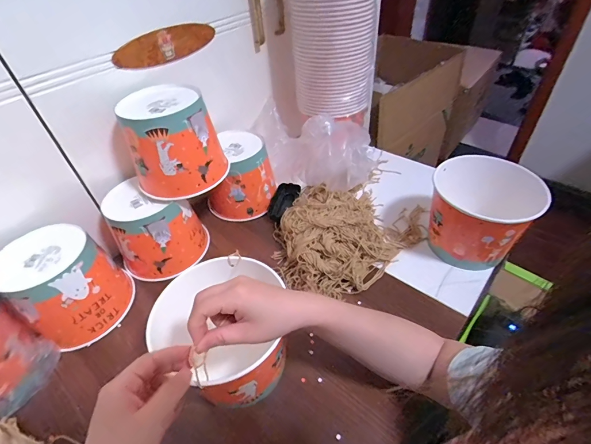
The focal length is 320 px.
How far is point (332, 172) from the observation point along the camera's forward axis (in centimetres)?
64.8

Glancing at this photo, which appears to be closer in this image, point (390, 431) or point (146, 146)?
point (390, 431)

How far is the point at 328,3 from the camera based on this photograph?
62.2 cm

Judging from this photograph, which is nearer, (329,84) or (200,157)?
(200,157)

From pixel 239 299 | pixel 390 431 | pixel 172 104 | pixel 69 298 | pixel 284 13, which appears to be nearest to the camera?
pixel 239 299

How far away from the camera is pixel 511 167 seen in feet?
1.858

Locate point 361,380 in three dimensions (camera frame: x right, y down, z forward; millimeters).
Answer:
(91, 217, 445)

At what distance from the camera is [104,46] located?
76.3 cm

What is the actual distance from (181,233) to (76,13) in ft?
1.872

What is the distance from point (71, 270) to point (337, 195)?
476mm

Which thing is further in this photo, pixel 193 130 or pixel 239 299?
pixel 193 130

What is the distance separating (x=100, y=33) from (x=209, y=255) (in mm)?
580

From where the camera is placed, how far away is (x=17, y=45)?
27.45 inches

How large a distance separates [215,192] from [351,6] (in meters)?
0.449

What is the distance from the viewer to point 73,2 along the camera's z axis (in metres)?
0.701

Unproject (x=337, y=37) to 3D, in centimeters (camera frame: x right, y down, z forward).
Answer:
(8.4, -37.3, 65.5)

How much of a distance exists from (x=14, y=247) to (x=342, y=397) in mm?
543

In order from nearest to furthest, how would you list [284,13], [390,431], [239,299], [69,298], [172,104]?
[239,299] → [390,431] → [69,298] → [172,104] → [284,13]

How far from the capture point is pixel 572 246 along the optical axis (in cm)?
74.9

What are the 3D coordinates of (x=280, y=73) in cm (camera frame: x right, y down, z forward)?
(-3.8, -37.1, 80.9)

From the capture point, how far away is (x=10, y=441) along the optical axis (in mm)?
329

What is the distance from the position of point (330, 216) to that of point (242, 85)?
388 mm

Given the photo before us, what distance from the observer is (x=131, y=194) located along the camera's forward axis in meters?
0.585
